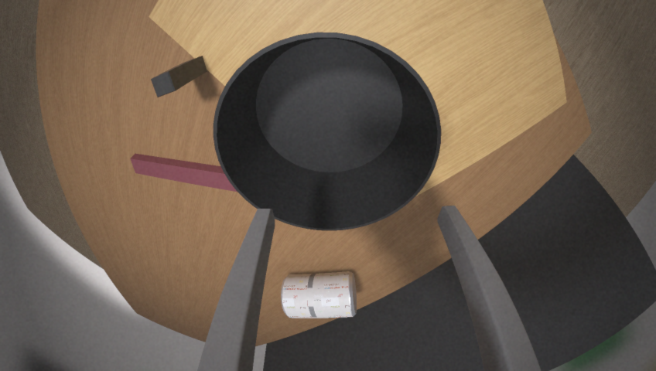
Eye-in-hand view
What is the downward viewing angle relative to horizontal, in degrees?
~49°
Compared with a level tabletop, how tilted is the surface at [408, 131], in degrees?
~84°
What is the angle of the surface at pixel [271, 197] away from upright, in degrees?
~5°
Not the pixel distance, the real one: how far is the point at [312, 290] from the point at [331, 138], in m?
~0.230 meters
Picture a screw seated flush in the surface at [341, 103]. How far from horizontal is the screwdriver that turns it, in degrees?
~90°
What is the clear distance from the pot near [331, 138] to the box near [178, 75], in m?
~0.043 meters
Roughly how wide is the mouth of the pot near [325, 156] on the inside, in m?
~0.135 meters
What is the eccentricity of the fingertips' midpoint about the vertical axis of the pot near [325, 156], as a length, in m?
~0.021 meters
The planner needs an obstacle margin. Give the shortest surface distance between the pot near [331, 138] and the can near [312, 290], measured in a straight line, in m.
~0.173 meters
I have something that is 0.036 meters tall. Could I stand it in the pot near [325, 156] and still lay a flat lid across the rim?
yes
